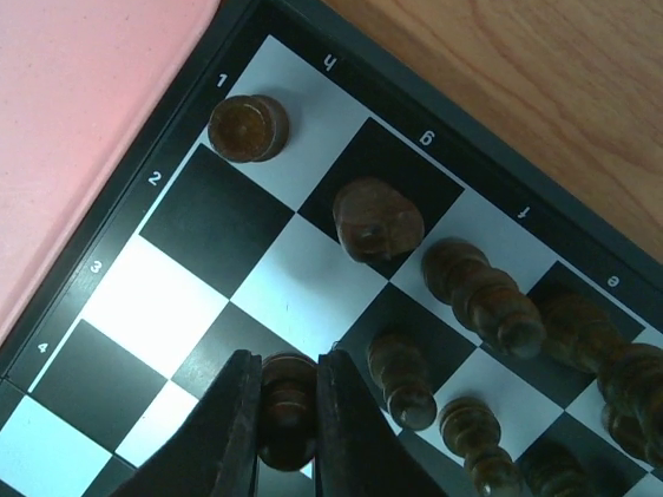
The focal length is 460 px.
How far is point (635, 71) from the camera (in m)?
0.13
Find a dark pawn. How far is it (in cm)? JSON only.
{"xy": [288, 385], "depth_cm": 9.0}
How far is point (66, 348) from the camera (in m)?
0.14
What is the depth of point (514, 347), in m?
0.08
